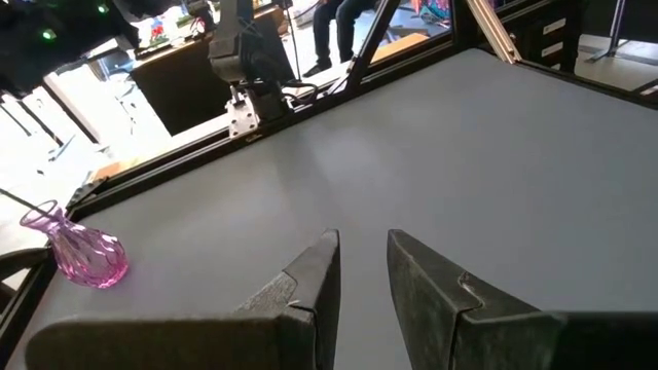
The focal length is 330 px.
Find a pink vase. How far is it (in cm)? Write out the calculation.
Location: (87, 247)
Endpoints: (60, 268), (85, 227)
Apparent size = √((85 − 60)² + (268 − 227)²) = 48 px
True size ≈ 4.9 cm
Distance = focal length × true size ÷ apparent size = 330 × 4.9 ÷ 48 = 33.7 cm
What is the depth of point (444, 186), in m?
0.35
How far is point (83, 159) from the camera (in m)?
3.23
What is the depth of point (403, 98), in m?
0.52
